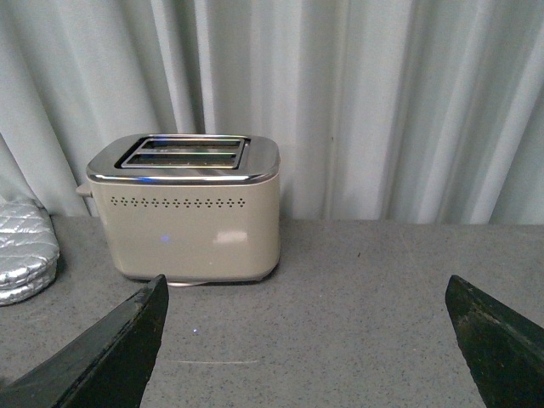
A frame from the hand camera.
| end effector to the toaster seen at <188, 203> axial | 11.4in. |
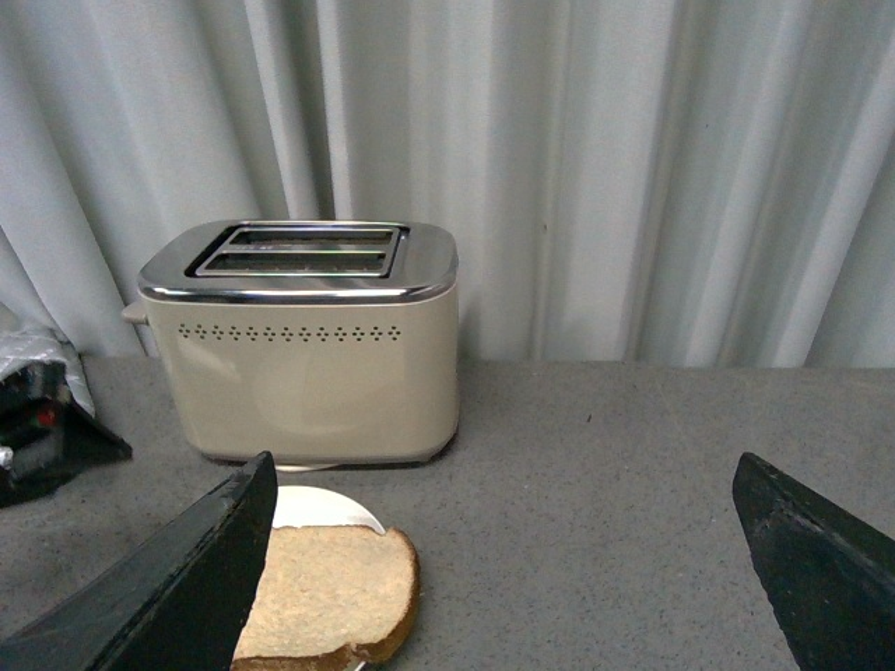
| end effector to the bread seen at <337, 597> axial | 6.1in. |
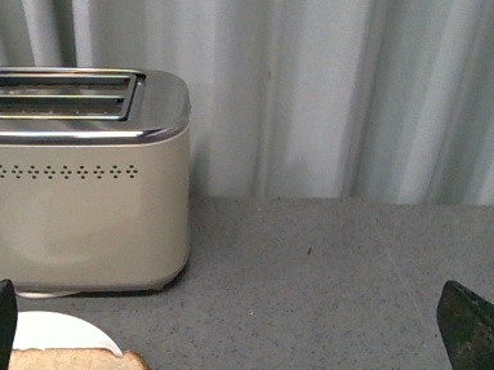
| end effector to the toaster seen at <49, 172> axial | 11.4in. |
